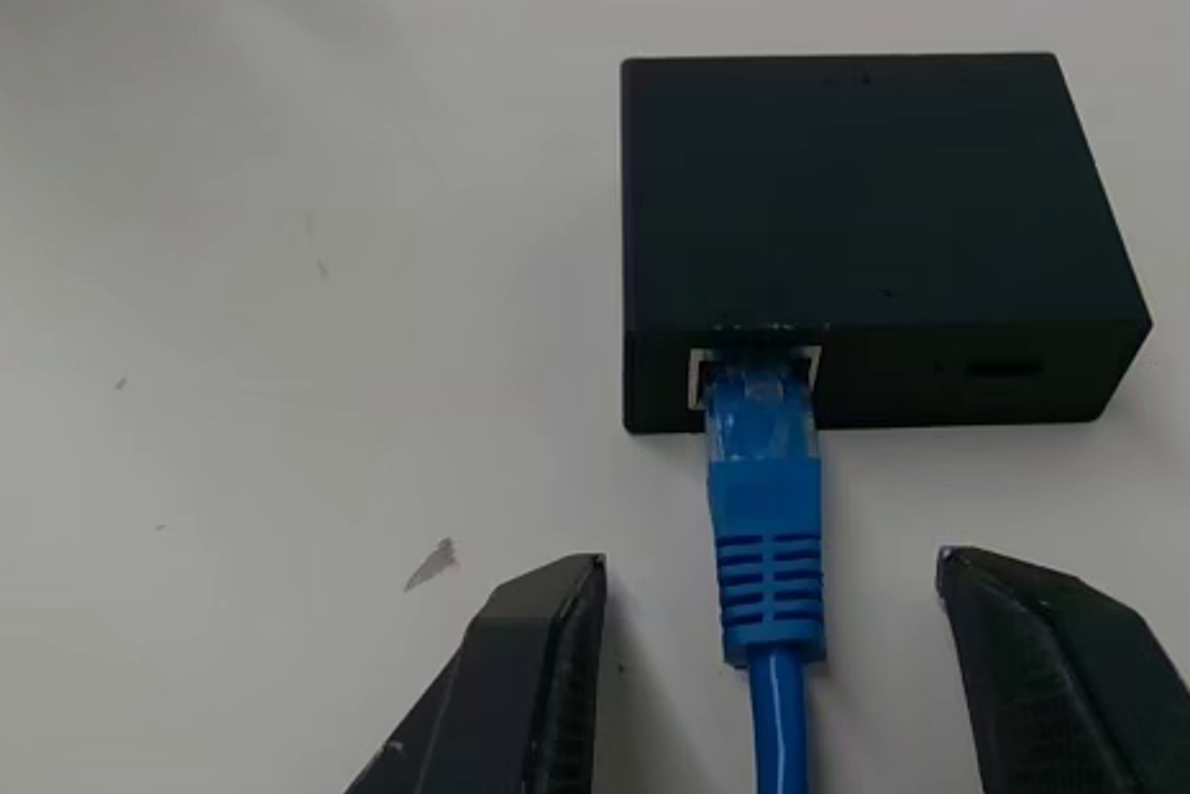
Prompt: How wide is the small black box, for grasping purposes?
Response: A gripper closing on the small black box needs an opening of about 54 millimetres.

